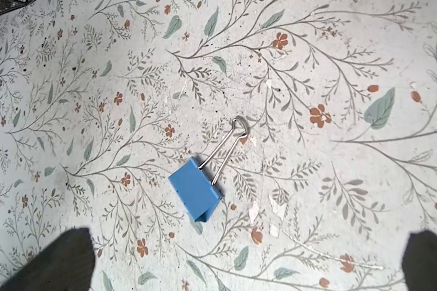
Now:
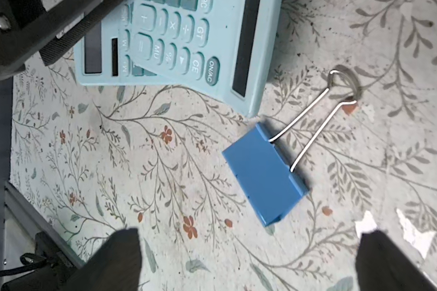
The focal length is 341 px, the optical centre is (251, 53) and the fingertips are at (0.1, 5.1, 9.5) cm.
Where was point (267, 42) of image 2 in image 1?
[197, 104]
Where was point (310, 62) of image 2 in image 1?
[222, 115]
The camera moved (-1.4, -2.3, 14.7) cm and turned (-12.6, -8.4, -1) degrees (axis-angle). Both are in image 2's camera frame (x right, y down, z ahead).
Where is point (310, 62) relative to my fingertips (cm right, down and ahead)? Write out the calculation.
In image 1: (222, 115)
Lens distortion: small
With the camera's turn undone = (222, 115) rotated by (12.6, 8.4, 1) degrees = (272, 39)
Shift in x = 272 - 310 = -38 px
Pixels from centre = 272 - 251 = 21 px
Depth = (focal length * move right - pixels from centre * move ahead) / shift = (341 * (-1.4) - 21 * 14.7) / (-38) = (-477.4 - 308.7) / (-38) = -786.1 / (-38) = 20.7 cm
Right of the camera = (x - centre x) * depth / focal length = (310 - 251) * 20.7 / 341 = 3.6 cm
Down from the camera = (y - centre y) * depth / focal length = (62 - 53) * 20.7 / 341 = 0.5 cm
Offset = (right, down, depth) - fingertips = (3.6, 0.5, 20.7) - (0.1, 5.1, 9.5) = (3.5, -4.6, 11.2) cm
If I closed now, would that point be between the fingertips? no
